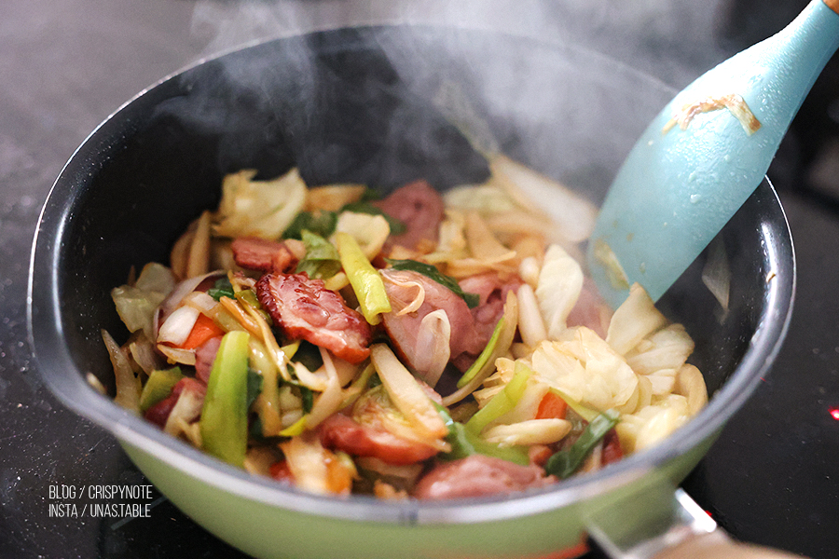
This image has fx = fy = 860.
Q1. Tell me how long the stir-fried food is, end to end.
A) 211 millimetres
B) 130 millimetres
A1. A)

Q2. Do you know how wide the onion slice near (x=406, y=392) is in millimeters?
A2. 10 millimetres.

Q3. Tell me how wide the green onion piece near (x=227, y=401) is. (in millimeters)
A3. 13 millimetres.

